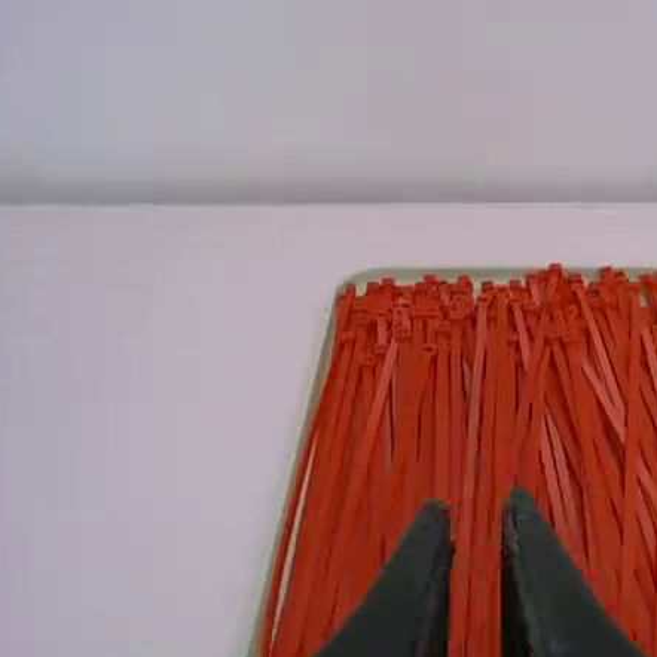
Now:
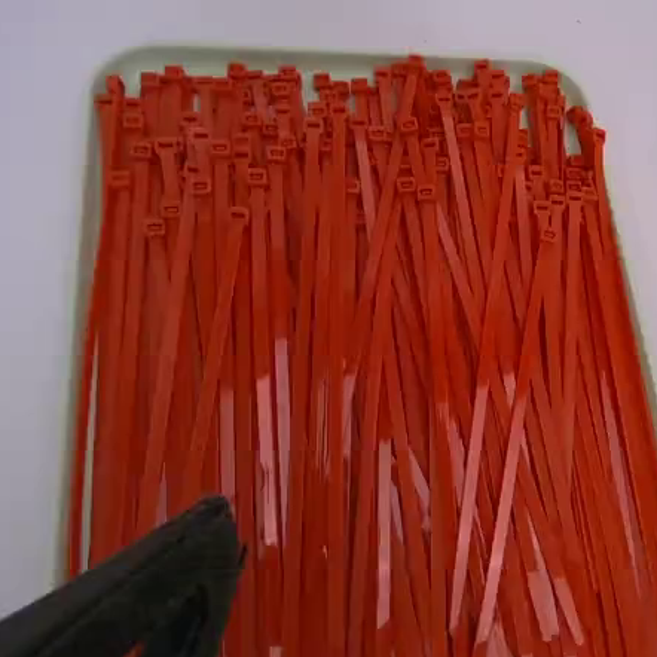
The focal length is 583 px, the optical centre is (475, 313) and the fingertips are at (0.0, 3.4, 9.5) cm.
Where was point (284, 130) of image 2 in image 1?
[462, 306]
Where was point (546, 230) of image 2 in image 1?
out of view
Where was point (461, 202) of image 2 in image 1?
[599, 348]
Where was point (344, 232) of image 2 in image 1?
[506, 365]
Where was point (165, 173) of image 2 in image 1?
[379, 329]
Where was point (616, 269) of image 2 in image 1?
out of view
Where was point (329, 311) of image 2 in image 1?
[494, 413]
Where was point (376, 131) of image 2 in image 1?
[529, 304]
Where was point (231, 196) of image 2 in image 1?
[424, 339]
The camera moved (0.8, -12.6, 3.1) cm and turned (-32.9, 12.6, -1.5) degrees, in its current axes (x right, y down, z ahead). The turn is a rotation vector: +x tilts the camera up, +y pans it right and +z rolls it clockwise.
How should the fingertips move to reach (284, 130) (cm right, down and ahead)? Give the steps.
In image 1: (462, 306)
Lens distortion: small
With the camera's turn undone = (462, 306) rotated by (32.9, -12.6, 1.5) degrees = (316, -86)
Shift in y = -86 - 130 = -216 px
Pixels from centre = -86 - 313 = -399 px
Depth = (focal length * move down - pixels from centre * move ahead) / shift = (583 * (-12.6) - (-399) * 3.1) / (-216) = (-7345.8 - (-1236.9)) / (-216) = -6108.9 / (-216) = 28.3 cm
Right of the camera = (x - centre x) * depth / focal length = (284 - 475) * 28.3 / 583 = -9.3 cm
Down from the camera = (y - centre y) * depth / focal length = (130 - 313) * 28.3 / 583 = -8.9 cm
Offset = (right, down, depth) - fingertips = (-9.3, -8.9, 28.3) - (0.0, 3.4, 9.5) = (-9.3, -12.3, 18.8) cm
Would the fingertips close on that exact spot? no
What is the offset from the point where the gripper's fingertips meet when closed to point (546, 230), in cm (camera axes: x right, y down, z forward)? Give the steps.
In image 1: out of view, so can't triangulate
Depth by eye ≈ 29.1 cm
Right of the camera = (x - centre x) * depth / focal length = (546 - 475) * 29.1 / 583 = 3.5 cm
Down from the camera = (y - centre y) * depth / focal length = (230 - 313) * 29.1 / 583 = -4.1 cm
Offset = (right, down, depth) - fingertips = (3.5, -4.1, 29.1) - (0.0, 3.4, 9.5) = (3.5, -7.5, 19.6) cm
Would the fingertips close on that exact spot? no
